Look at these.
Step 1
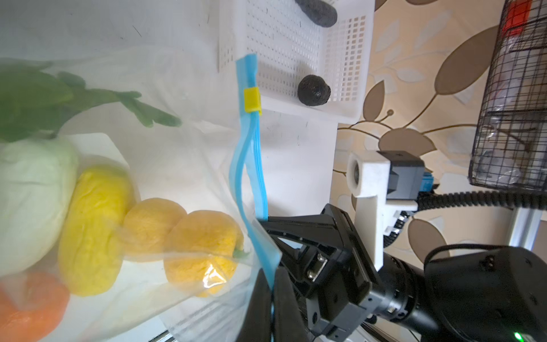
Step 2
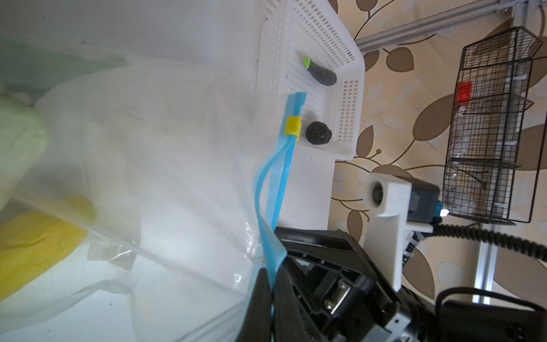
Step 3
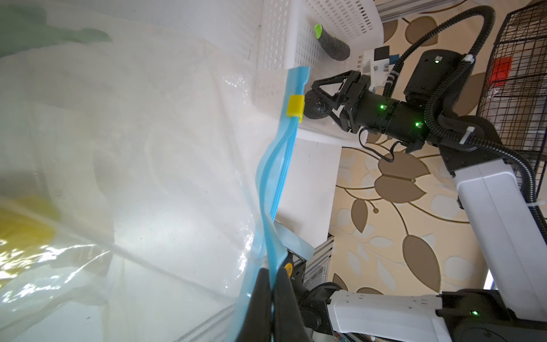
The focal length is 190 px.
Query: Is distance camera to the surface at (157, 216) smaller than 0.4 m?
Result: yes
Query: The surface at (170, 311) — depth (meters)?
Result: It's roughly 0.282 m from the lens.
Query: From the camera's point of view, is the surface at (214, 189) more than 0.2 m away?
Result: yes
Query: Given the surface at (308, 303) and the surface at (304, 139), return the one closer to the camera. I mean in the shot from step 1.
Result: The surface at (308, 303) is the nearer one.
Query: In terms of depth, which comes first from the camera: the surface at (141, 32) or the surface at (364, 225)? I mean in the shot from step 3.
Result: The surface at (141, 32), it seems.
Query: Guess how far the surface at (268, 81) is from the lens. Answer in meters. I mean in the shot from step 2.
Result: Around 0.343 m.
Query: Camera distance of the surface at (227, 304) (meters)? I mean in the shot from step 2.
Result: Approximately 0.391 m.
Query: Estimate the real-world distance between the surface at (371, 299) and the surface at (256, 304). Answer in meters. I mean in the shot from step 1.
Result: 0.111 m or so.
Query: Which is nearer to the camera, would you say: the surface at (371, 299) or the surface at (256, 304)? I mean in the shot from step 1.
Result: Closer: the surface at (256, 304)
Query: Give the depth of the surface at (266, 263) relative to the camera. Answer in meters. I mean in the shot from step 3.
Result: Around 0.087 m.
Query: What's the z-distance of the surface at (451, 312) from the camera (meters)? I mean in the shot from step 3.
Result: It's roughly 0.264 m from the lens.
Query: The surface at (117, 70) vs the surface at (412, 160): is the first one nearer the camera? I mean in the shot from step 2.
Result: yes
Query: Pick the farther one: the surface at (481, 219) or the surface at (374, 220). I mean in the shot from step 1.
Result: The surface at (481, 219) is the farther one.
